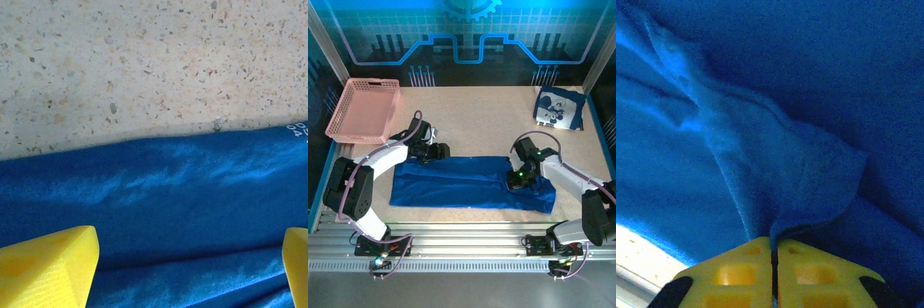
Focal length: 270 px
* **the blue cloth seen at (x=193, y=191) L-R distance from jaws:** Right 0.2 cm
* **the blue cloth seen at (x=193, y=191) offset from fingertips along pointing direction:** 5.8 cm
